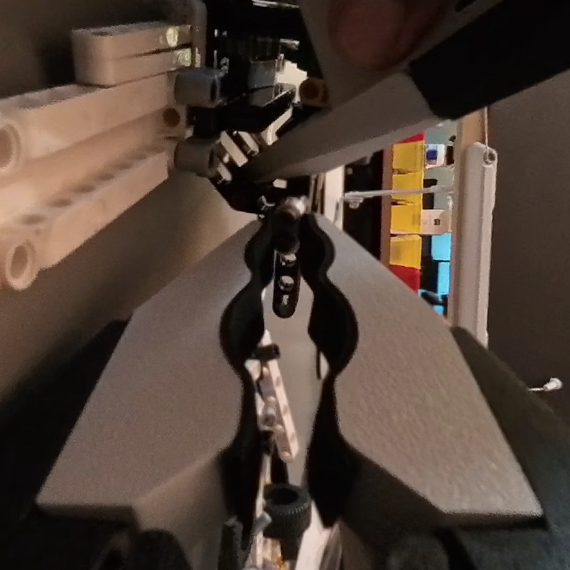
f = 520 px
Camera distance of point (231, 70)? 13.8 centimetres
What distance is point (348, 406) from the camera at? 7.8 centimetres
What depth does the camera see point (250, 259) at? 11.3 centimetres
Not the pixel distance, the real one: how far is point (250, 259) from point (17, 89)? 5.3 centimetres
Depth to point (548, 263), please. 46.1 centimetres
